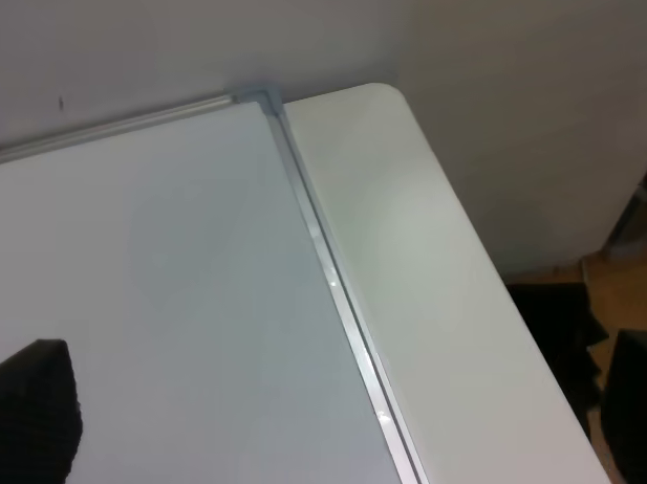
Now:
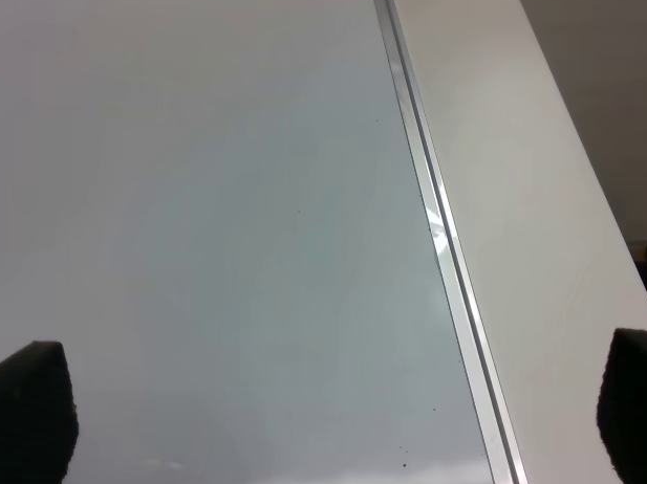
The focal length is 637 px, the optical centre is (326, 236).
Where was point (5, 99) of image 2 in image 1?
out of view
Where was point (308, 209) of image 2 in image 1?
[253, 409]
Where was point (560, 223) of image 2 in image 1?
[498, 374]
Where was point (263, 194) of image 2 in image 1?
[204, 402]
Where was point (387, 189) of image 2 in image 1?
[327, 368]
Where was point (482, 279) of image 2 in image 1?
[436, 457]
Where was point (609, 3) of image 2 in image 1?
[500, 82]
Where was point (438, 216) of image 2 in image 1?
[382, 391]
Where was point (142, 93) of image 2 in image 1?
[58, 305]
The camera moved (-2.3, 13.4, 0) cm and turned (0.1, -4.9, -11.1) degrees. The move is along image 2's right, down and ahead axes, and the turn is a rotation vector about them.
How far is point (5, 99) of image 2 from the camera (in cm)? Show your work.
In image 1: out of view, so can't triangulate
Depth by eye ≈ 51.2 cm
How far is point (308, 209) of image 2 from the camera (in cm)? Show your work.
In image 1: (253, 409)
Lens distortion: small
With the camera's turn undone = (253, 409) rotated by (-0.1, 4.9, 11.1) degrees = (276, 397)
Disparity in y = 397 - 209 = 188 px
Pixels from centre = 397 - 236 = 161 px
Depth = (focal length · move down - pixels from centre · move ahead) / disparity = (637 · 13.4 - 161 · 0) / 188 = (8535.8 - 0) / 188 = 8535.8 / 188 = 45.4 cm
